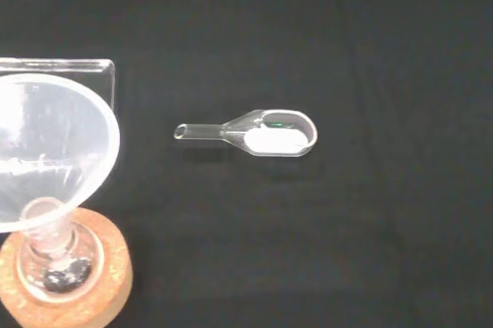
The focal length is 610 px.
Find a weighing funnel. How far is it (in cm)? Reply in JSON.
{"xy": [259, 131], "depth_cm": 48.3}
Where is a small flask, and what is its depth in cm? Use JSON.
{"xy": [52, 257], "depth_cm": 36.6}
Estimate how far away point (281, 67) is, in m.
0.523
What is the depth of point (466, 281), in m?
0.435
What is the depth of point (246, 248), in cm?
43.2
